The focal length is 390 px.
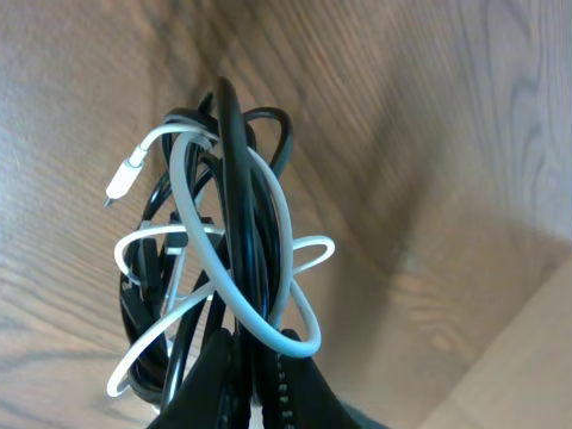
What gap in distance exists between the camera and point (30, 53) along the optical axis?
0.583 ft

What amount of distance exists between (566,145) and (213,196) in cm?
54.7

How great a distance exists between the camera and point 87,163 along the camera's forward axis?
21.6 centimetres

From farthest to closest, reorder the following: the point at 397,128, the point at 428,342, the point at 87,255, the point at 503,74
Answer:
the point at 428,342 → the point at 503,74 → the point at 397,128 → the point at 87,255

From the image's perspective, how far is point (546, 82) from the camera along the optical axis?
1.516 ft

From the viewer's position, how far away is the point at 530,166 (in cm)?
54.1

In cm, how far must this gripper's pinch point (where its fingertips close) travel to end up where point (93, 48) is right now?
18.0

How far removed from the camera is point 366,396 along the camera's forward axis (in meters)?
0.589

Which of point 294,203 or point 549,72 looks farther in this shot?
point 549,72

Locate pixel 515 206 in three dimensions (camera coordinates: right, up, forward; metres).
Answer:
(0.325, 0.011, 0.573)

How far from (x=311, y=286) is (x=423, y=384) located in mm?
451

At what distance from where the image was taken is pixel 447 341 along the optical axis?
2.206ft

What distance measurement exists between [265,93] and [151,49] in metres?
0.081

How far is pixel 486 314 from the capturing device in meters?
0.719

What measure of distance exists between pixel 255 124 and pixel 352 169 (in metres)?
0.114

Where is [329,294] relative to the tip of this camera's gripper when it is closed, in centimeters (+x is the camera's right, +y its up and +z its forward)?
(5.3, -5.1, 31.8)

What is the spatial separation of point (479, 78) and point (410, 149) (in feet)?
0.327

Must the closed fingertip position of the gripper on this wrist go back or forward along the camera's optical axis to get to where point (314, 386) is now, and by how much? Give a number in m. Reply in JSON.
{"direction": "back", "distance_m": 0.028}

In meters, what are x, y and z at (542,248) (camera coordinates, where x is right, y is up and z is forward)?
(0.458, -0.061, 0.723)

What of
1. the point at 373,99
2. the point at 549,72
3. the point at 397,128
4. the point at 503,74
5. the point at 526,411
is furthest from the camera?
the point at 526,411

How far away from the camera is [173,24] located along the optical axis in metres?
0.209

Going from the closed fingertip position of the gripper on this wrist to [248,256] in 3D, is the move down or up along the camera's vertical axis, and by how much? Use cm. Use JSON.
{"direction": "up", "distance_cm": 2.4}

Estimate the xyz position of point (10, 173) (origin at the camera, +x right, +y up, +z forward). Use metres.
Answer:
(-0.148, 0.022, 0.195)

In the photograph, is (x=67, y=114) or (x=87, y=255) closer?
(x=67, y=114)

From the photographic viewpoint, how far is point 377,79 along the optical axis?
313mm

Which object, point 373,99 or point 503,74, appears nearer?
point 373,99
